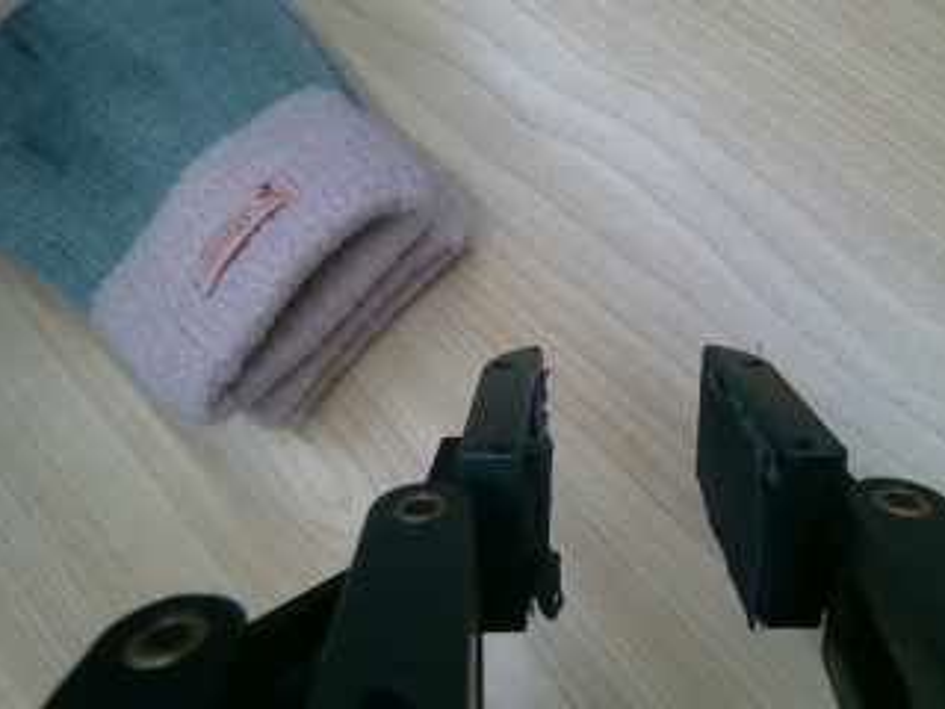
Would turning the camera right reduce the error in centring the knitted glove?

no

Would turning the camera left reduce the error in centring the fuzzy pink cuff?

yes

